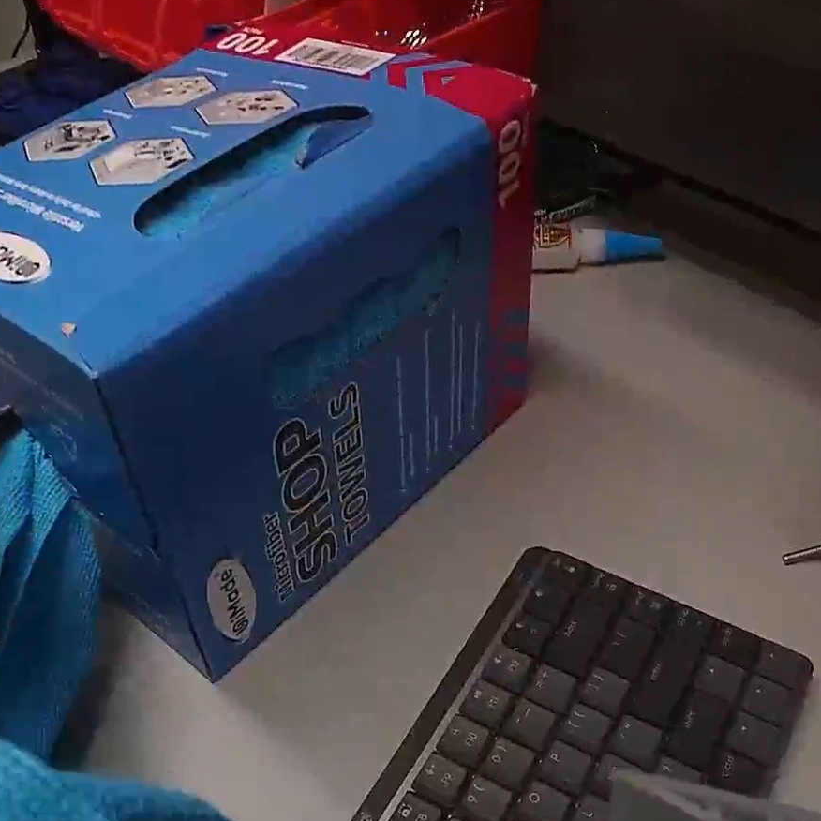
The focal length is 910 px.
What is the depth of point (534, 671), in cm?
37.0
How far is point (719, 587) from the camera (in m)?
0.409
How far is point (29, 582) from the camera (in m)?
0.357
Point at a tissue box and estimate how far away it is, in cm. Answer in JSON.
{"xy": [246, 287], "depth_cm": 30.9}
